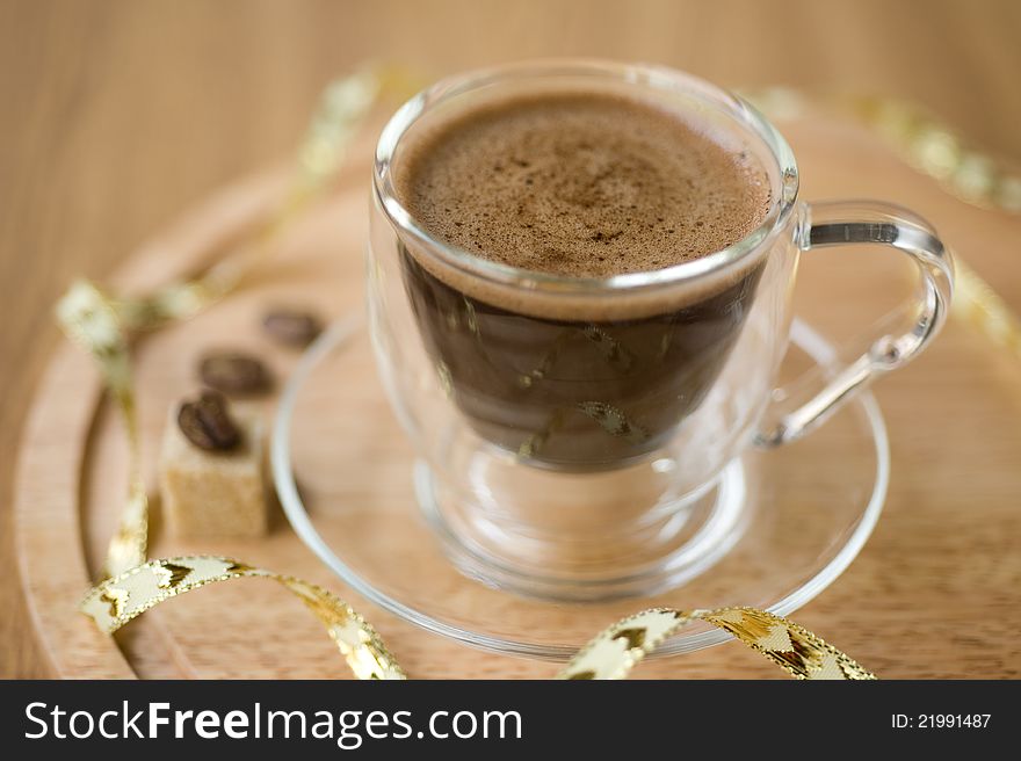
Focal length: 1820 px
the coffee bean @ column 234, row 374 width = 0.3 inches
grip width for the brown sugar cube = 0.7 inches
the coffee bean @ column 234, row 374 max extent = 0.6 inches
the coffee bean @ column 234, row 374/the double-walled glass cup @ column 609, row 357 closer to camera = the double-walled glass cup
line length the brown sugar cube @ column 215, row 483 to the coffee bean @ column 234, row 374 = 1.7 inches
